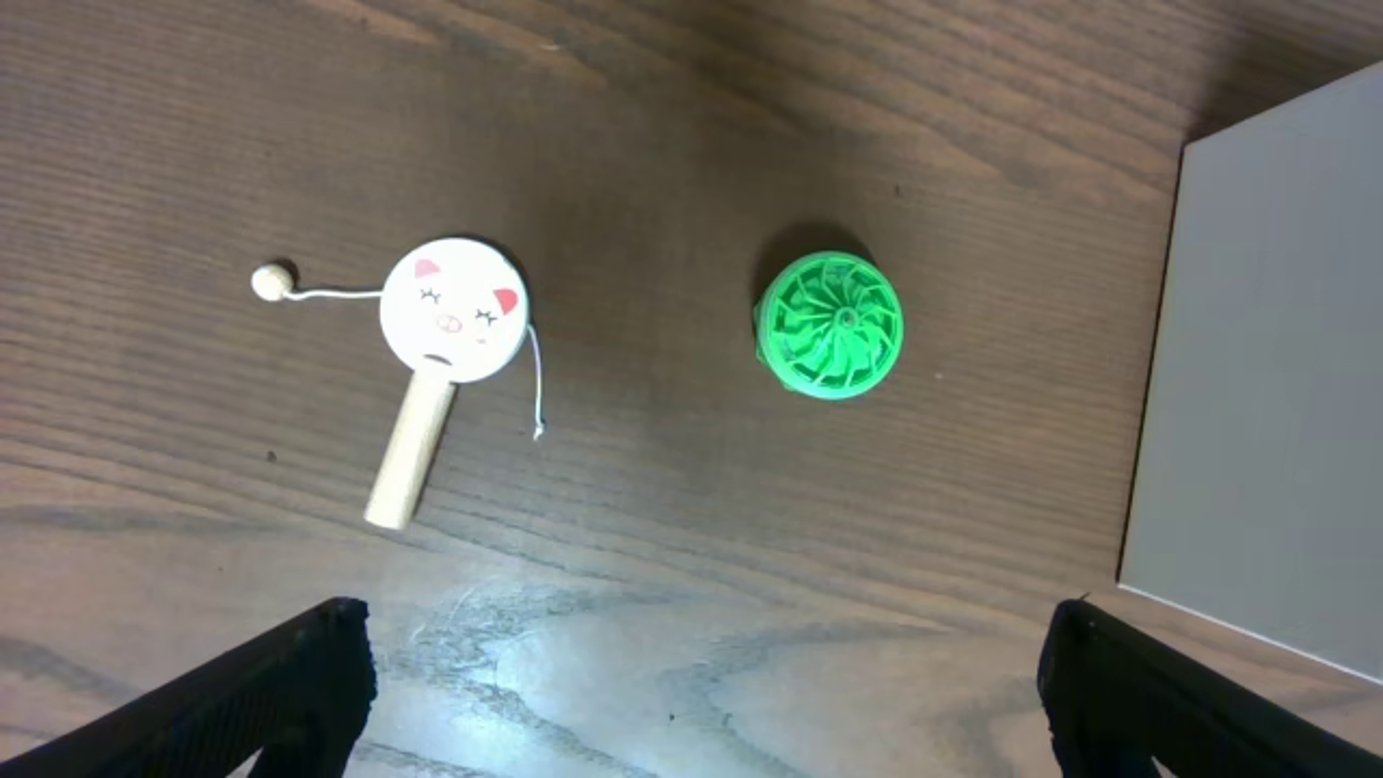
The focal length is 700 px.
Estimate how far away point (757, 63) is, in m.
0.268
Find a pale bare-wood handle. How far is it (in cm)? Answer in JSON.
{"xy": [424, 409], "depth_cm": 24.1}
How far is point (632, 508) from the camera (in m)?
0.261
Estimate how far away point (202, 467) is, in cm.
24.2
